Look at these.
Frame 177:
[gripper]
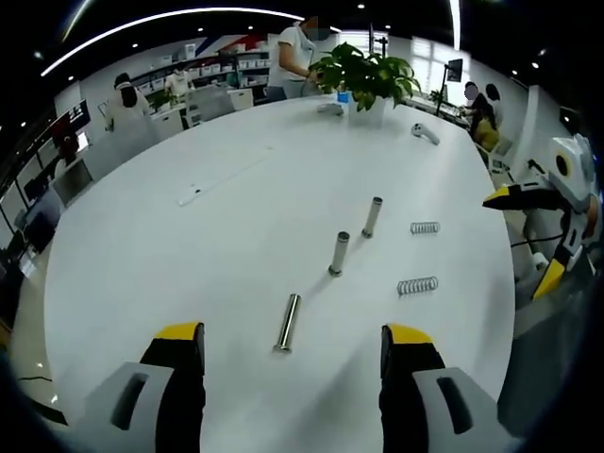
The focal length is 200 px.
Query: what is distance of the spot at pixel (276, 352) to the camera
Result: It's 16.0 cm away.
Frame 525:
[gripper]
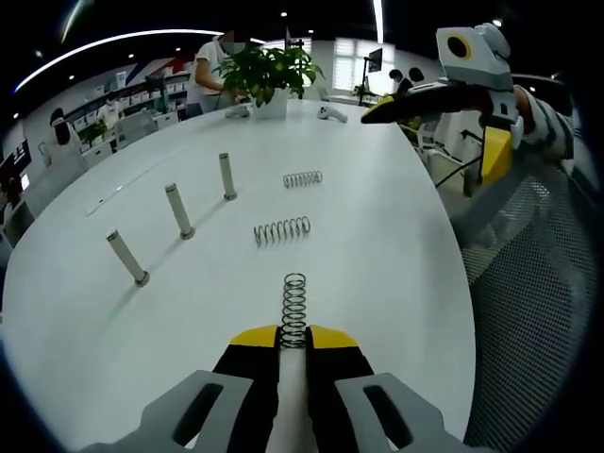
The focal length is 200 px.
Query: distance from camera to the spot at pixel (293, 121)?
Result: Approximately 64.4 cm.
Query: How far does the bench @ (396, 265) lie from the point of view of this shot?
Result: It's 16.3 cm away.
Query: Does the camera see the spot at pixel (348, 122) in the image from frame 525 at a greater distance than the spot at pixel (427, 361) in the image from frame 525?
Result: yes
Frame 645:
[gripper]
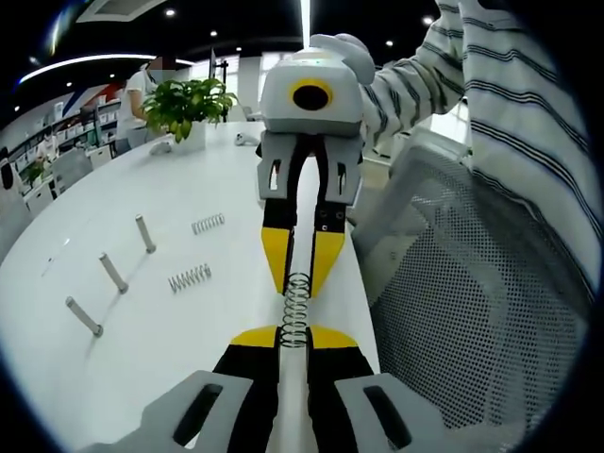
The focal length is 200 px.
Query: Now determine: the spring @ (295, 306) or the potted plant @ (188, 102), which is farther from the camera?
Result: That would be the potted plant.
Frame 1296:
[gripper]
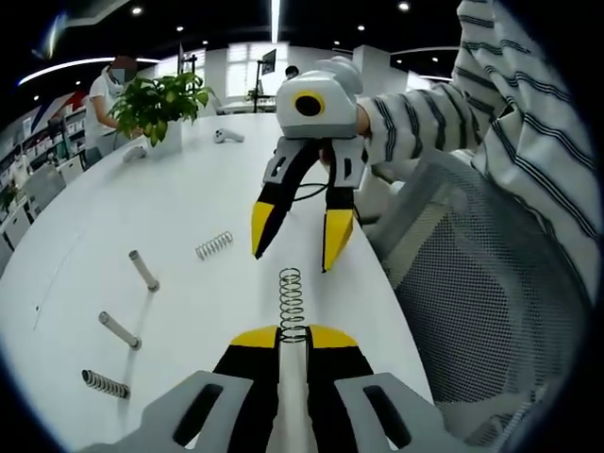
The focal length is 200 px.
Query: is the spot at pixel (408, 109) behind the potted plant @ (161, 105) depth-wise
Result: no
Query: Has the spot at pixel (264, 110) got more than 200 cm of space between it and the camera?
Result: yes
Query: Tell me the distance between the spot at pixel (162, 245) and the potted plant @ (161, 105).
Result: Just about 51.3 cm.
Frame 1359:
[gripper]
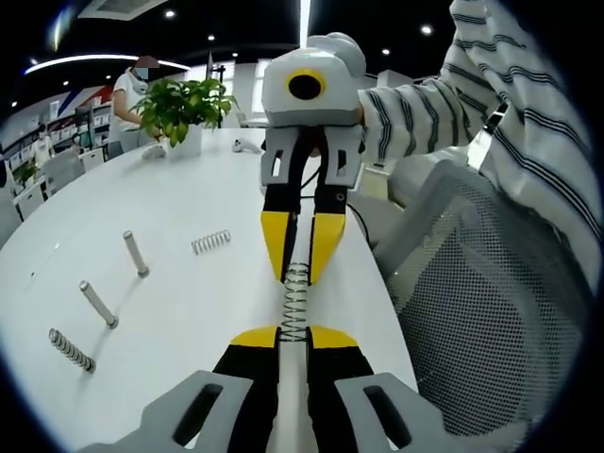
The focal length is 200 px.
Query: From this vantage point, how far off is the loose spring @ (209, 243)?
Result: About 24.6 cm.
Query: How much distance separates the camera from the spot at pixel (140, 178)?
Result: Maybe 44.3 cm.
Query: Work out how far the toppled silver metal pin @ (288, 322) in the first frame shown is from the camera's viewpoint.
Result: Its depth is about 17.4 cm.
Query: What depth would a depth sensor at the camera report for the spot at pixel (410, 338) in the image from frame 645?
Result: Depth: 16.2 cm.
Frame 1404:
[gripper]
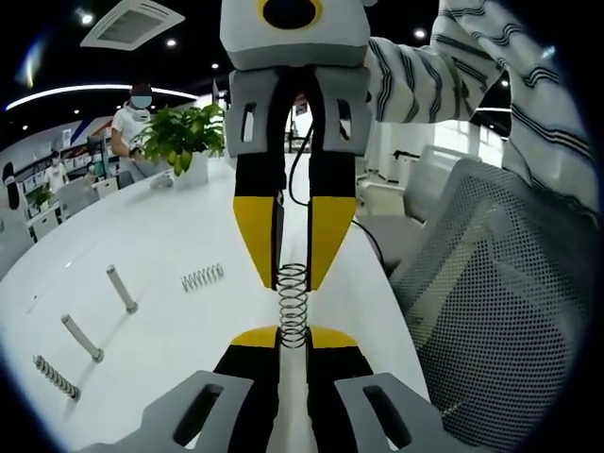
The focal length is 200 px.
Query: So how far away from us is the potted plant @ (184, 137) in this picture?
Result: I'd estimate 52.9 cm.
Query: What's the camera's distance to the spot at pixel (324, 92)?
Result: It's 8.8 cm away.
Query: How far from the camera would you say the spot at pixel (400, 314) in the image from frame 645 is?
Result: 18.9 cm, roughly.
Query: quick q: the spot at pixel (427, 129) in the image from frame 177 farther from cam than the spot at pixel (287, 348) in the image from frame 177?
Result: yes
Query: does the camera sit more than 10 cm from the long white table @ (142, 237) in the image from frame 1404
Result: yes
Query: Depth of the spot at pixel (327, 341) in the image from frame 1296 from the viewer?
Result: That's 8.6 cm.
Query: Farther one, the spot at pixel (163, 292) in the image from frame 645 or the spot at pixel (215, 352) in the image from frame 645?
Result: The spot at pixel (163, 292) in the image from frame 645 is the farther one.
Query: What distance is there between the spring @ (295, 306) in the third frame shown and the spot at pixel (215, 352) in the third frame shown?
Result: 9.1 cm
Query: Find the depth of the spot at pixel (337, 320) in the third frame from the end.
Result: The depth is 18.6 cm.
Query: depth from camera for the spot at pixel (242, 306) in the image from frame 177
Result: Roughly 19.3 cm from the viewpoint.
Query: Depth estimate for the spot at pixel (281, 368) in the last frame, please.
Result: It's roughly 12.6 cm from the lens.
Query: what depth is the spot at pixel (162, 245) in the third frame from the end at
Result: Estimated at 24.5 cm.
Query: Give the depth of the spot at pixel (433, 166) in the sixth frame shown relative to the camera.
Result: Looks like 87.7 cm.
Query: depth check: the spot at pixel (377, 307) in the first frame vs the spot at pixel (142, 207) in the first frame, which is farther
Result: I think the spot at pixel (142, 207) in the first frame.
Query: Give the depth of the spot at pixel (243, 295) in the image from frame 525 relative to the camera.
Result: That's 14.0 cm.
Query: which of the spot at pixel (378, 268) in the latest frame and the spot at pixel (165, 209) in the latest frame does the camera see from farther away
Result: It would be the spot at pixel (165, 209) in the latest frame.
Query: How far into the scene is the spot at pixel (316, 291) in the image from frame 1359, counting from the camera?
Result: It's about 20.3 cm away.
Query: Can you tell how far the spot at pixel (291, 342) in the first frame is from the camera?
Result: Around 16.6 cm.
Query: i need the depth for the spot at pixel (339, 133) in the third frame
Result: 14.3 cm.
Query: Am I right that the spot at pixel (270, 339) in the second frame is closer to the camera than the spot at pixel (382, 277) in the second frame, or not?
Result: yes
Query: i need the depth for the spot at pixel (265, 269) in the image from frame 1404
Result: I'd estimate 9.7 cm.
